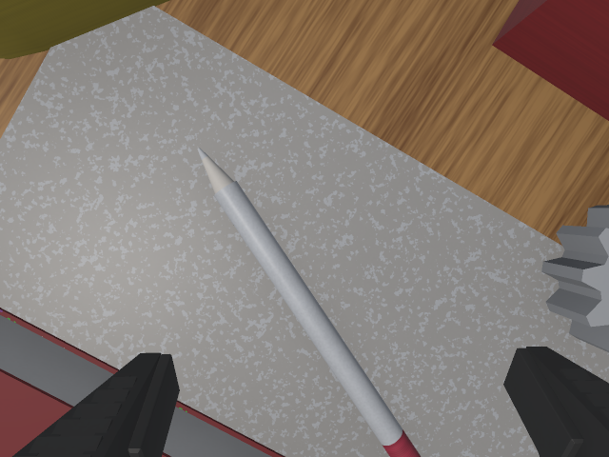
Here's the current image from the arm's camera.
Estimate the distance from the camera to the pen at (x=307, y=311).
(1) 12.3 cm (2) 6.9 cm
1
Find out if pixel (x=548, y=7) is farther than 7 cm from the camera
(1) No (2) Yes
2
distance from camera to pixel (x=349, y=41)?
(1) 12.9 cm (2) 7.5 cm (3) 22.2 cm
1
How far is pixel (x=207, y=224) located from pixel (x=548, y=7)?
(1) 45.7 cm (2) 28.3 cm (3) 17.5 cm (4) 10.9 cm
4
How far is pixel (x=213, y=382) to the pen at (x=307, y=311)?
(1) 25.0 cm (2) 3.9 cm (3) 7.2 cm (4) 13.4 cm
2
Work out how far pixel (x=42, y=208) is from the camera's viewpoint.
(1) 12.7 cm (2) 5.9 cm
1
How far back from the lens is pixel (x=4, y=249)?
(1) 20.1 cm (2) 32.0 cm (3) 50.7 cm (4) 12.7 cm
4
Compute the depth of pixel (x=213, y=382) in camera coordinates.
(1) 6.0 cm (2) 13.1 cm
2
